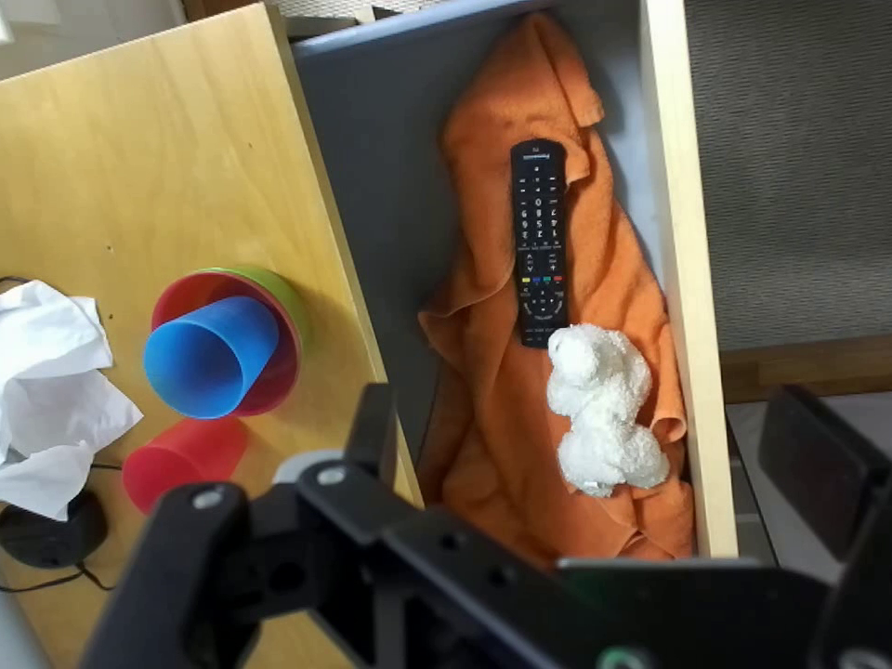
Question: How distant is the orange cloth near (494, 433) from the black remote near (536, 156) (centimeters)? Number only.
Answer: 31.1

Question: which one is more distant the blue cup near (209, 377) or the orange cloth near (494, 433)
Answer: orange cloth

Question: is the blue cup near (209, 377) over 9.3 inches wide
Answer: no

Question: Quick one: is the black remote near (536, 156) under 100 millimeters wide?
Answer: yes

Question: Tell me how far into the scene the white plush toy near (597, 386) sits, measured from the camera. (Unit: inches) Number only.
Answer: 26.0

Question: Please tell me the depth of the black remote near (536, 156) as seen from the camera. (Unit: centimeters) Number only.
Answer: 65.1

